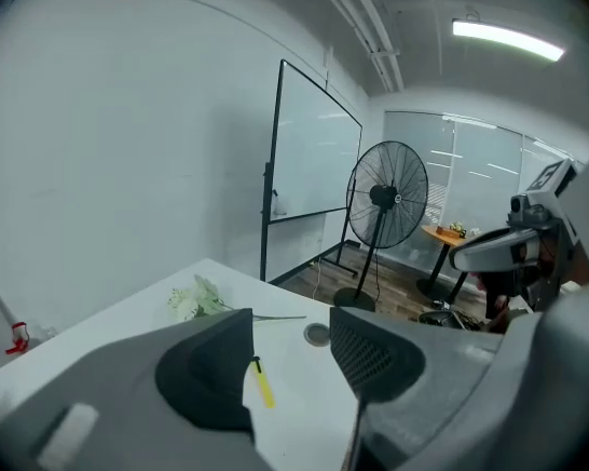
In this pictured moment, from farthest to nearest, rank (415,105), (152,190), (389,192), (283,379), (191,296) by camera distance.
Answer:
(415,105) > (389,192) > (152,190) > (191,296) > (283,379)

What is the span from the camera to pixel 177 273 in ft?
1.529

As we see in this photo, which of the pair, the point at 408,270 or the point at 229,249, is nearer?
the point at 229,249

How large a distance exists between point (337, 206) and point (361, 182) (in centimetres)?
36.2

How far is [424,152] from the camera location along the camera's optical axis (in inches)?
69.86

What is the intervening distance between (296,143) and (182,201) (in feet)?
2.270

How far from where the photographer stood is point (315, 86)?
2.570 ft

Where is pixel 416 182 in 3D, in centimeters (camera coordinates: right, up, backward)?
(83.2, 35.4, -92.6)

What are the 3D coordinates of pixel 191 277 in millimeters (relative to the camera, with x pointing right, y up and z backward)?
(-330, -137, -464)

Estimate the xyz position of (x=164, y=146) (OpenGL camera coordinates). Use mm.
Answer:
(-619, 421, -583)

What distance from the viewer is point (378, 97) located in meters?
1.917

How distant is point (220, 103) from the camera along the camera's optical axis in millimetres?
698

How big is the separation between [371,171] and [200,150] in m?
1.110

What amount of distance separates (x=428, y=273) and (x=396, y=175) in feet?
6.468

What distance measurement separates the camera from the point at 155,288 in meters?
0.380

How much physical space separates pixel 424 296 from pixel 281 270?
5.599 ft

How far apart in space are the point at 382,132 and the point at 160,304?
2.966 metres

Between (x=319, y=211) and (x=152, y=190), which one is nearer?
(x=152, y=190)

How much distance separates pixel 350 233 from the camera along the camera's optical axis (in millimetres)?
2768

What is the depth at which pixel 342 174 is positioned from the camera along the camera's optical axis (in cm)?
134.4

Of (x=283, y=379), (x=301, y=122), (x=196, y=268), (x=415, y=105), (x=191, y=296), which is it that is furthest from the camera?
(x=415, y=105)

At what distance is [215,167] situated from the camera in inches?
32.23

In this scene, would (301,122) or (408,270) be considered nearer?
(301,122)
